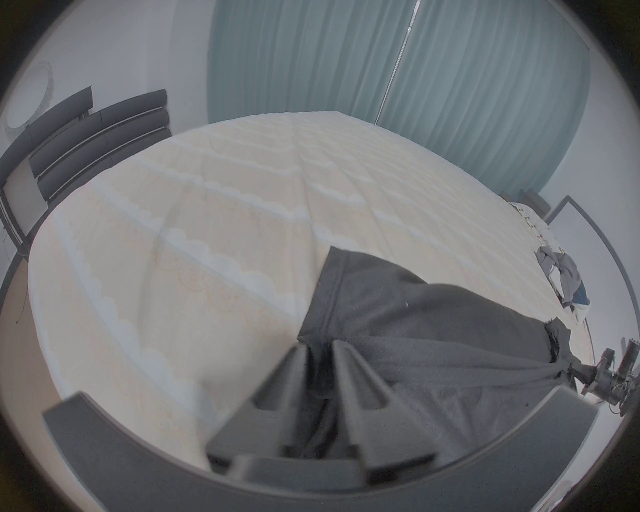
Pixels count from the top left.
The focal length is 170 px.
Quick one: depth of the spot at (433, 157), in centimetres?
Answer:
70.5 centimetres
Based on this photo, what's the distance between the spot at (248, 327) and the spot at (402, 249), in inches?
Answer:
6.1 inches
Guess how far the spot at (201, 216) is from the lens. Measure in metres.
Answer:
0.137 metres
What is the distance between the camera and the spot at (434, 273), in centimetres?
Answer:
15.7 centimetres
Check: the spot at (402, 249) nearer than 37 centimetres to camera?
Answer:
yes
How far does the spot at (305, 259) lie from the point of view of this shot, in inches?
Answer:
5.2 inches
